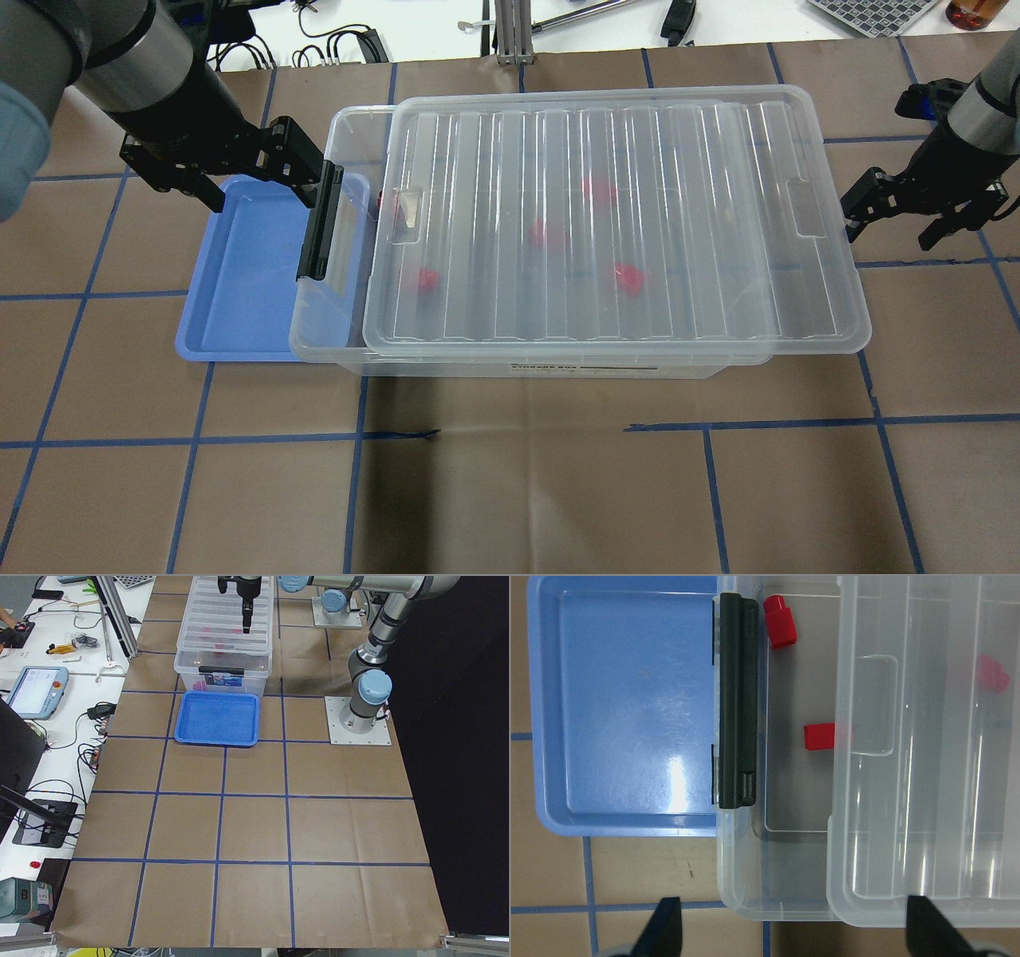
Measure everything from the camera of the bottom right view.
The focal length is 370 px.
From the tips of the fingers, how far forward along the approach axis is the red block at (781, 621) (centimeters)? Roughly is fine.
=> ~30 cm
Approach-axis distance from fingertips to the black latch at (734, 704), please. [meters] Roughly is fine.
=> ~0.16 m
